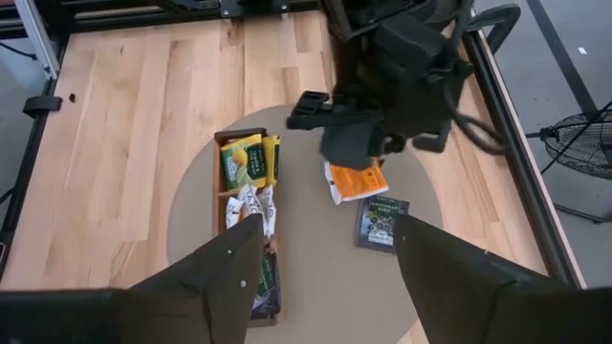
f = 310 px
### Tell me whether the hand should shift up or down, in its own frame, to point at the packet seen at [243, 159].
down

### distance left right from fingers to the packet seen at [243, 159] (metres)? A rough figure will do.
0.09 m left

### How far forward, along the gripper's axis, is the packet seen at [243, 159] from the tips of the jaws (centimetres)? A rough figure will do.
28 cm

